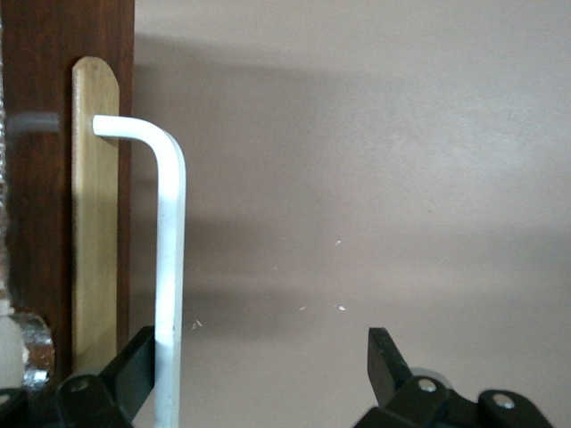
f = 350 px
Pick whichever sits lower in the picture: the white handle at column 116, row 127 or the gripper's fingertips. the gripper's fingertips
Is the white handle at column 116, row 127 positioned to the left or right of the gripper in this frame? left
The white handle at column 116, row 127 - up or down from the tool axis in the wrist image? up
